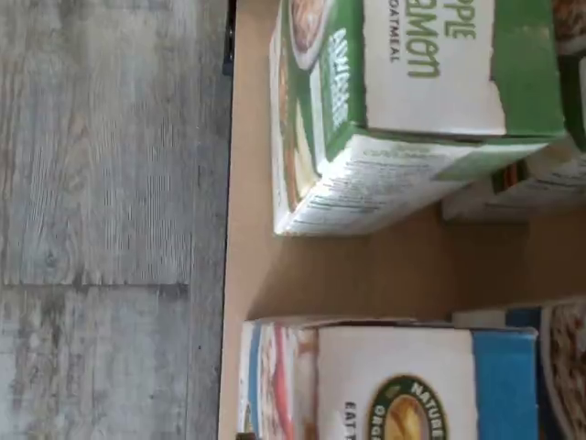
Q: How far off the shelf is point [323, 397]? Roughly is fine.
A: 0.20 m
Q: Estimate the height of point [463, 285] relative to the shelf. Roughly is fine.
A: 0.00 m
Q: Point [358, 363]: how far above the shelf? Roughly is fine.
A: 0.20 m
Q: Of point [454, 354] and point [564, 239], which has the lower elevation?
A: Point [564, 239]
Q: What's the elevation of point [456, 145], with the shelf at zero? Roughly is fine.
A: 0.20 m
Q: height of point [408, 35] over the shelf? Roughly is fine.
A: 0.20 m
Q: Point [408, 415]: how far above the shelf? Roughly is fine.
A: 0.20 m
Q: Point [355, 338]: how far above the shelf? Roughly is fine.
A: 0.20 m
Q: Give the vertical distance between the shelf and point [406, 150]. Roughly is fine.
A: 0.19 m
